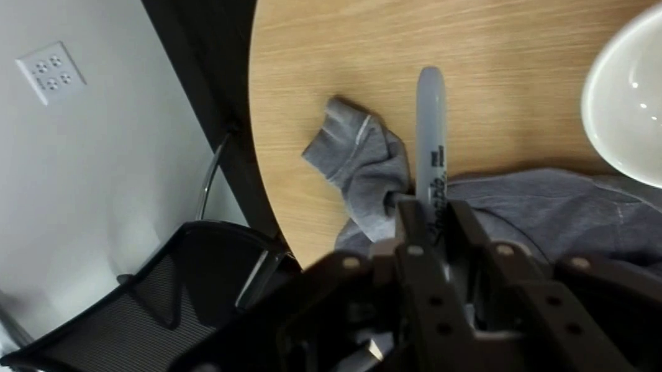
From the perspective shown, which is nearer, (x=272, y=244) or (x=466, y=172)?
(x=466, y=172)

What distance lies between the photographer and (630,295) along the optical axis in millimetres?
104

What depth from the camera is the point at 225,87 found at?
5.051 ft

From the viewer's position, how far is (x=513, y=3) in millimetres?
328

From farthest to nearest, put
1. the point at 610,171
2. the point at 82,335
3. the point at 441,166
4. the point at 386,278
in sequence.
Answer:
the point at 82,335
the point at 610,171
the point at 441,166
the point at 386,278

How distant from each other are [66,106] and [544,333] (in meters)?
1.346

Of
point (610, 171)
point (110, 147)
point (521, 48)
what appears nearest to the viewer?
point (521, 48)

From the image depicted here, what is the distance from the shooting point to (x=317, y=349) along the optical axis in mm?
109

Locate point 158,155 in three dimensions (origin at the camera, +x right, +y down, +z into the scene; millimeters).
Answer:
(-540, -96, 1451)

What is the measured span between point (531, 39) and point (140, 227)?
1.317 metres

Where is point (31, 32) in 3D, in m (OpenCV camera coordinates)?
(-0.717, -0.369, 1.122)

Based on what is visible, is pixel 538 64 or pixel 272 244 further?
pixel 272 244

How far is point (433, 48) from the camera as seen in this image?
1.234 feet

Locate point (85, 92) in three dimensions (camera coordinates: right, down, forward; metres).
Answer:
(-0.654, -0.249, 1.243)

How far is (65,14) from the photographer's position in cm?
118.9

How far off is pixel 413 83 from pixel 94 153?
1125 millimetres

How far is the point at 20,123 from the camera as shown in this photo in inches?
43.54

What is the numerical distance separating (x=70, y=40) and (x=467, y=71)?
117.8 cm

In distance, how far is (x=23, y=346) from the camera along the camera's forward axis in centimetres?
112.7

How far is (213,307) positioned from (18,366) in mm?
415

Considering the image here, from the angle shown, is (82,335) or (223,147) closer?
(82,335)

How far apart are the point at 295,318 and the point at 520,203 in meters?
0.362

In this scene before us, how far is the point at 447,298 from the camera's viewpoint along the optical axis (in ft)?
0.320
